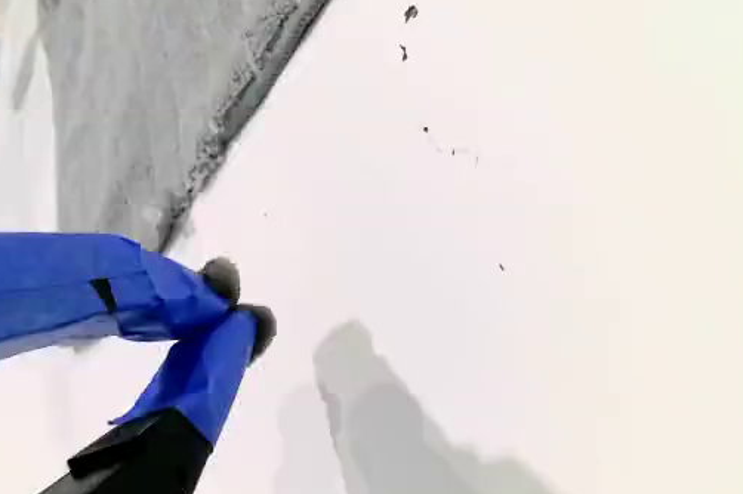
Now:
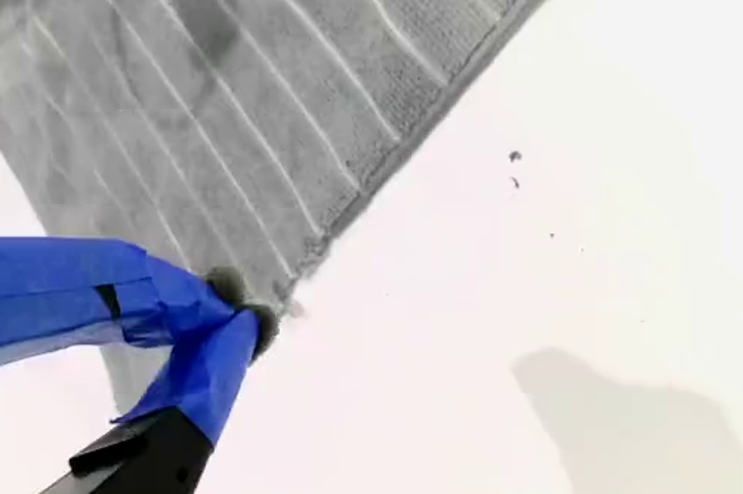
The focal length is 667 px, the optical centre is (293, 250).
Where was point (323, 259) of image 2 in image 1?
[217, 166]
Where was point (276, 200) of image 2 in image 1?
[192, 91]
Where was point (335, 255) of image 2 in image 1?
[227, 160]
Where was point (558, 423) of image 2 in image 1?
[376, 409]
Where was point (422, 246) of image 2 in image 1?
[299, 146]
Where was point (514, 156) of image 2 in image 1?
[410, 12]
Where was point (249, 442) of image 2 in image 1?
[122, 383]
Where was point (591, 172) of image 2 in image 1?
[489, 25]
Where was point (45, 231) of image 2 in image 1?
[52, 138]
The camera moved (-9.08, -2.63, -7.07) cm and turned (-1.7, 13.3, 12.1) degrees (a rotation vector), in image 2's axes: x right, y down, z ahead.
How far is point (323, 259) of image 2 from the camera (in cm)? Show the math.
Match in image 1: (217, 166)
Lens distortion: small
Corrected for the turn = (217, 166) rotated by (1.7, -13.3, -12.1) degrees = (34, 176)
Disparity in x = 34 − 323 = -289 px
Pixels from centre = 34 − 293 = -259 px
Depth = (focal length × move right − pixels from centre × move ahead) / disparity = (667 × (-9.08) − (-259) × (-7.07)) / (-289) = (-6056.36 − 1831.13) / (-289) = -7887.49 / (-289) = 27.3 cm
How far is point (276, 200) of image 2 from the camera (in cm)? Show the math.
Match in image 1: (192, 91)
Lens distortion: small
Corrected for the turn = (192, 91) rotated by (1.7, -13.3, -12.1) degrees = (-13, 102)
Disparity in x = -13 − 276 = -289 px
Pixels from centre = -13 − 293 = -306 px
Depth = (focal length × move right − pixels from centre × move ahead) / disparity = (667 × (-9.08) − (-306) × (-7.07)) / (-289) = (-6056.36 − 2163.42) / (-289) = -8219.78 / (-289) = 28.4 cm
